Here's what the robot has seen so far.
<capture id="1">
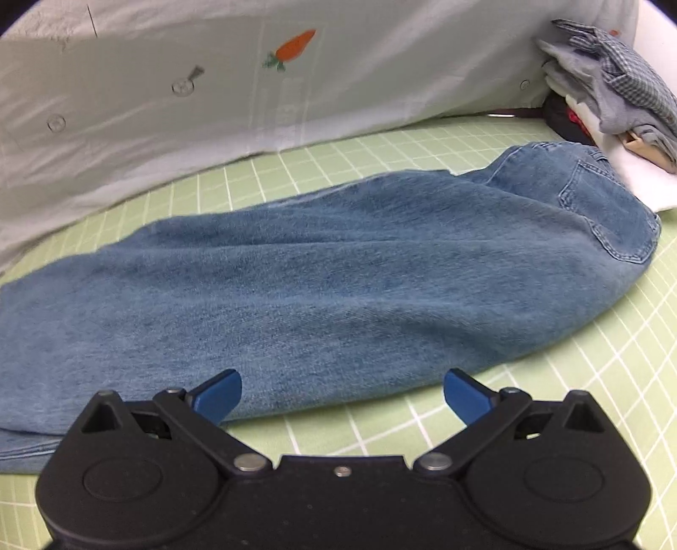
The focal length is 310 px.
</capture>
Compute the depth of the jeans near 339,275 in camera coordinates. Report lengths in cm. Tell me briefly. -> The camera is 22.5 centimeters from the jeans near 339,275.
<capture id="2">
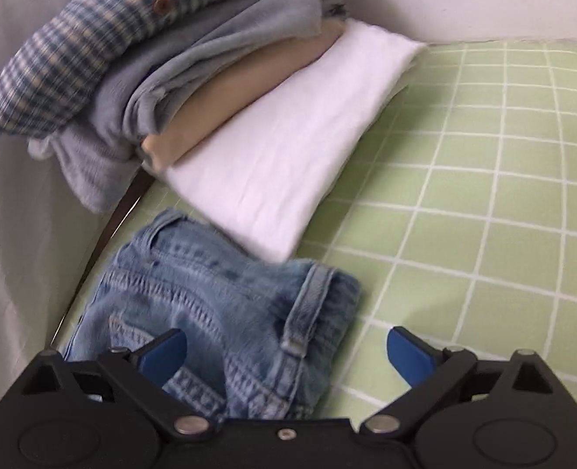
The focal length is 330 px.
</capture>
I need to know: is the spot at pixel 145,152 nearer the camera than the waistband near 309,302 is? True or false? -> false
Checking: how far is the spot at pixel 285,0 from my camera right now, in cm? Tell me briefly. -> Around 20.8 centimeters.
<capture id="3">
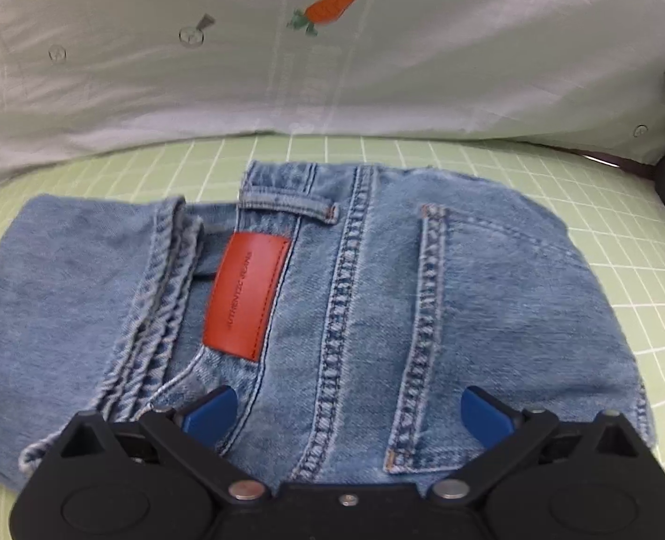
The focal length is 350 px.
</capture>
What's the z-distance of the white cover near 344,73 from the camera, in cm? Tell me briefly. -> I'd say 31.8 centimeters.
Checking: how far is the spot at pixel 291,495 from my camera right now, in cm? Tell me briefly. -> Around 5.1 centimeters.
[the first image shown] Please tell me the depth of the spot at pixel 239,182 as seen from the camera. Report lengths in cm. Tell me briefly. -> Somewhere near 35.1 centimeters.
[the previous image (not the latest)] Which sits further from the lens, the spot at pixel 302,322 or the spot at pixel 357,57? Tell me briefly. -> I'd go with the spot at pixel 357,57.
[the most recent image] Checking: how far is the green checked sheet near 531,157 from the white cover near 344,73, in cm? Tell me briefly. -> roughly 24.6 centimeters
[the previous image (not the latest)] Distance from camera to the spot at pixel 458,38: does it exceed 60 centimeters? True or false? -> false
